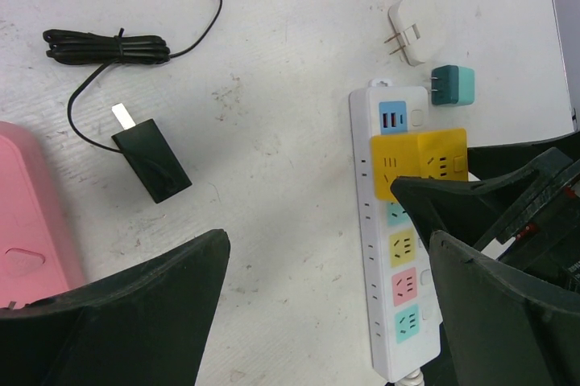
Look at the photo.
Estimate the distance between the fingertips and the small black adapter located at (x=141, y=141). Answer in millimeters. 142 mm
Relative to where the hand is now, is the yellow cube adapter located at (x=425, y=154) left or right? right
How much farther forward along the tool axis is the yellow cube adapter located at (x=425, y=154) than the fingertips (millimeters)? 117 mm
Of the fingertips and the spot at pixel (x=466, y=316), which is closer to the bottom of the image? the spot at pixel (x=466, y=316)
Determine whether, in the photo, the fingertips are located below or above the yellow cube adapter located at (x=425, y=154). below
